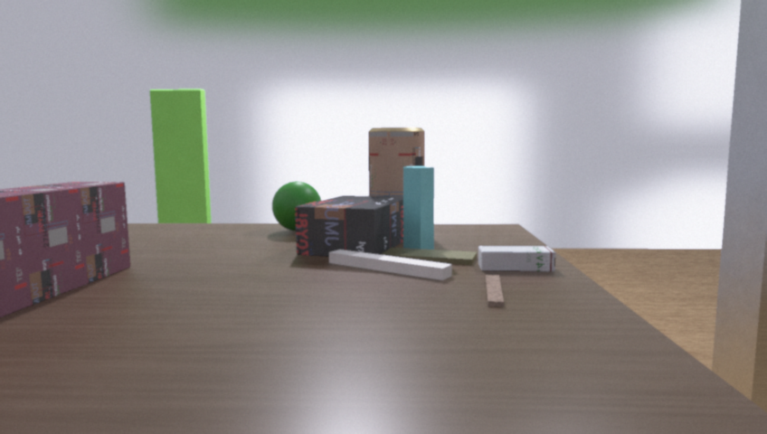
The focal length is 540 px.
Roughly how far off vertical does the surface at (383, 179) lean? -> 0°
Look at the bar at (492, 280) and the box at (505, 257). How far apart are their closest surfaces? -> 0.03 metres
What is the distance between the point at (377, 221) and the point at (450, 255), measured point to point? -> 0.07 metres
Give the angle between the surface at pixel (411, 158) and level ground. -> 90°
